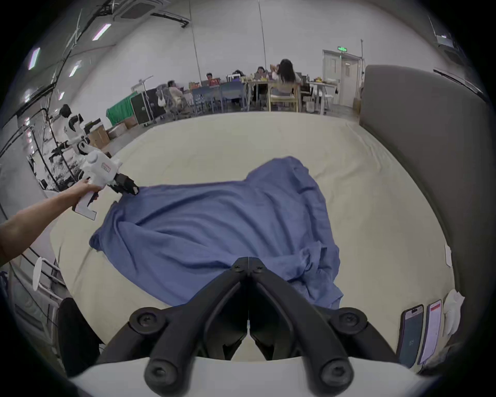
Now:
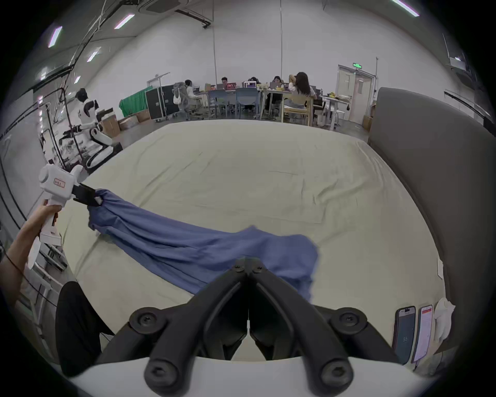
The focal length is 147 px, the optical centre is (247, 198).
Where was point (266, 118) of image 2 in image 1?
[254, 109]
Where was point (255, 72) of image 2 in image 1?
[238, 65]
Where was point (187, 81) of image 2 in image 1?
[170, 82]
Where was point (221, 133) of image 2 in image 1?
[204, 129]
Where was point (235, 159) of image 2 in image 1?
[217, 154]
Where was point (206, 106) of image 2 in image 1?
[191, 104]
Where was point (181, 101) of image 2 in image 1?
[166, 103]
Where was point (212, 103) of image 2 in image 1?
[198, 101]
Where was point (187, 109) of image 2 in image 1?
[173, 110]
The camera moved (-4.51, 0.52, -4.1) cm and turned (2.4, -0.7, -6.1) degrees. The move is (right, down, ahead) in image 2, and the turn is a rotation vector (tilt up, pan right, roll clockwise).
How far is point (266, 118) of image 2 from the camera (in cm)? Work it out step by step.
In image 1: (254, 109)
Lens distortion: too large to triangulate
Depth by eye: about 337.6 cm
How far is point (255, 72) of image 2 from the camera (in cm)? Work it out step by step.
In image 1: (238, 65)
Lens distortion: too large to triangulate
Depth by eye: about 411.5 cm
